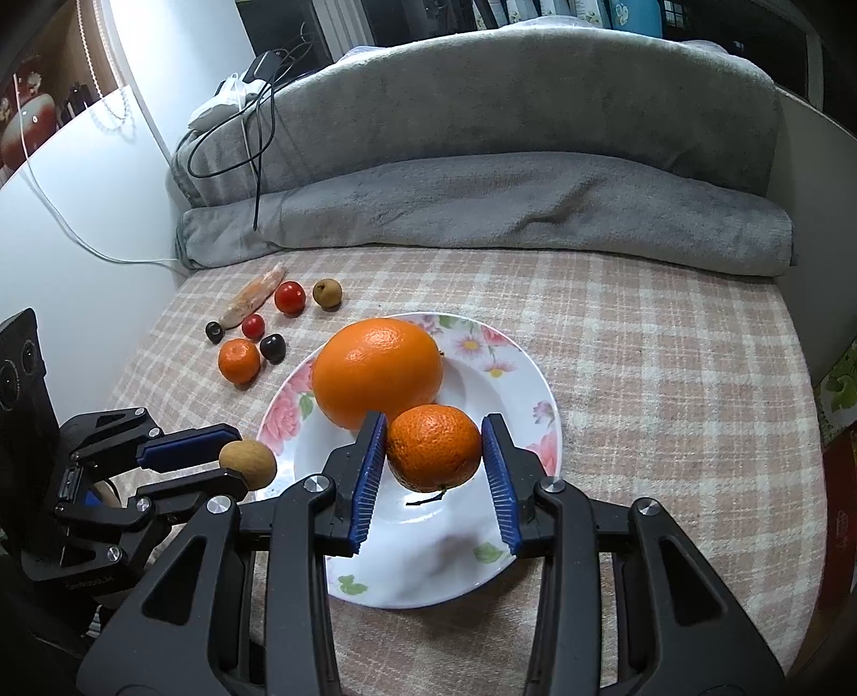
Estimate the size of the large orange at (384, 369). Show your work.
True span ≈ 7.3 cm
Edges: (311, 385), (441, 357)
Span in pixels = sqrt((441 - 311)^2 + (385 - 357)^2) = 133 px
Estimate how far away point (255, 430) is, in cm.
22.8
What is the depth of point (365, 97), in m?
0.260
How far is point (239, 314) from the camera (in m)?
0.320
